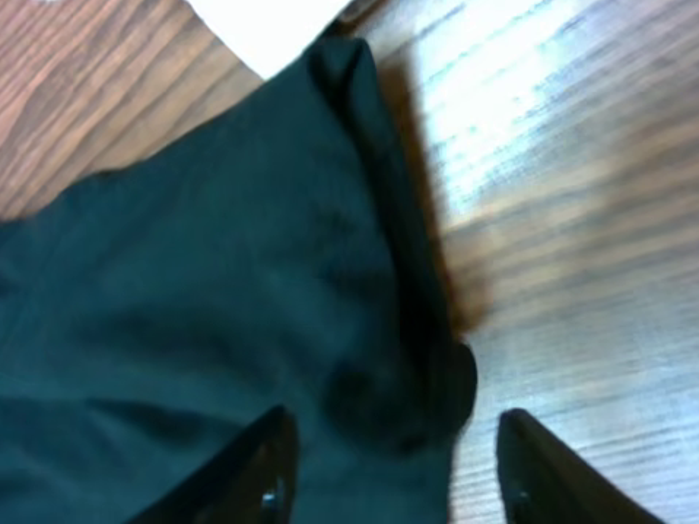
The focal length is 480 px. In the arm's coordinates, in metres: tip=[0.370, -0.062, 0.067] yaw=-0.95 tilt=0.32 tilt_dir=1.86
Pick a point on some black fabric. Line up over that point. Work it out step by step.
Black fabric: at (213, 291)
Spot straight below the gripper: (459, 297)
Error right in the picture ≈ -0.093 m
Error up in the picture ≈ -0.007 m
Picture right, in the arm's axes = (cos(yaw), sin(yaw)) = (cos(-0.95), sin(-0.95)) = (0.582, -0.813)
Picture up, in the arm's axes = (-sin(yaw), cos(yaw)) = (0.813, 0.582)
Move = error right × picture right + error up × picture up = -0.093 × (0.582, -0.813) + (-0.007) × (0.813, 0.582) = (-0.060, 0.072) m
Goal = tip + move = (0.370, -0.062) + (-0.060, 0.072) = (0.310, 0.010) m
Length of the move = √((-0.060)² + 0.072²) = 0.094 m
Lined up already (within 0.02 m)? 0.094 ≥ 0.02, so no
